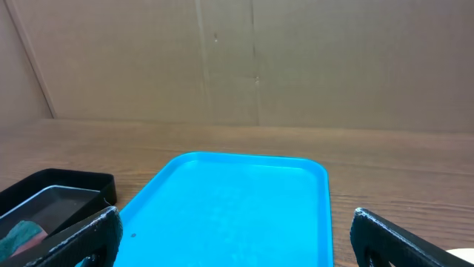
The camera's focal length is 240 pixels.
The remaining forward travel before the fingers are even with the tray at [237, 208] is 21.3 cm.
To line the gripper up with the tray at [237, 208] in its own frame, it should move 0.2 cm to the right and 18.5 cm down.
